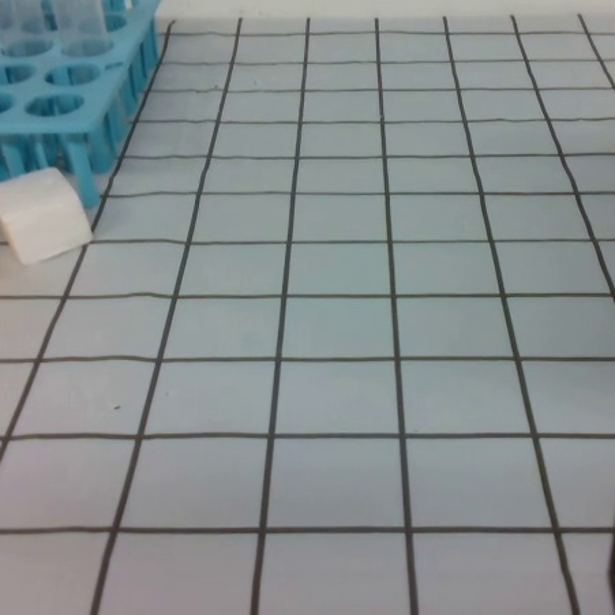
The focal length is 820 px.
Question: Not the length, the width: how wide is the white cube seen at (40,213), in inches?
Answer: 1.3 in

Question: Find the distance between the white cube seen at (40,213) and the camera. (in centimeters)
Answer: 35.4 cm

